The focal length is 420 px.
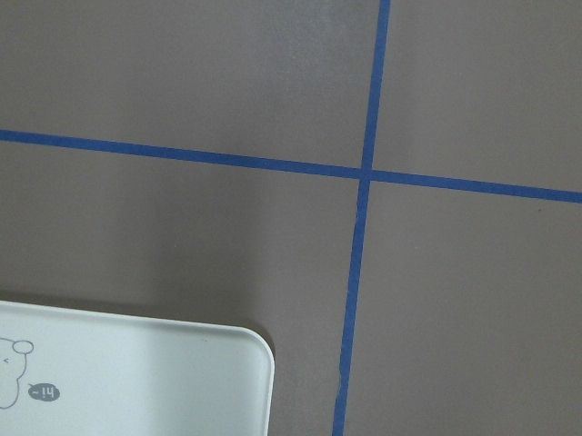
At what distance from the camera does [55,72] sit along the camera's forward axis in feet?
1.223

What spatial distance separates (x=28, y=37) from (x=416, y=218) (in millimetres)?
382

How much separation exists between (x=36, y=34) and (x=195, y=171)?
0.188 metres

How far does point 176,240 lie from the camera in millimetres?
373

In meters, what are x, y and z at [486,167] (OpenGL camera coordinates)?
(0.174, 0.043, -0.372)

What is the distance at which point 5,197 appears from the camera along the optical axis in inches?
14.67

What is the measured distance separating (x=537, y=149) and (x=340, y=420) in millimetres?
297

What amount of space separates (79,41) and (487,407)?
488 millimetres

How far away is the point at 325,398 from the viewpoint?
0.372m

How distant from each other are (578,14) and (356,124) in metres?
0.223

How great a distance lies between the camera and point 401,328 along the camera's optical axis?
0.373 m

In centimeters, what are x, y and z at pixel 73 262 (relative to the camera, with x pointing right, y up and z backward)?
(-19.4, -4.1, -37.3)

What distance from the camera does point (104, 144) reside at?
371 millimetres

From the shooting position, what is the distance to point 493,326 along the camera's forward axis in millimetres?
372

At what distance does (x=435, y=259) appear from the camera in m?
0.373

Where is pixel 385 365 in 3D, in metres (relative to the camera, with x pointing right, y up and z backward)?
(0.083, -0.132, -0.372)

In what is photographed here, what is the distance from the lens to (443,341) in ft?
1.222

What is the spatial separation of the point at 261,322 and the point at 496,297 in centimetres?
21.0
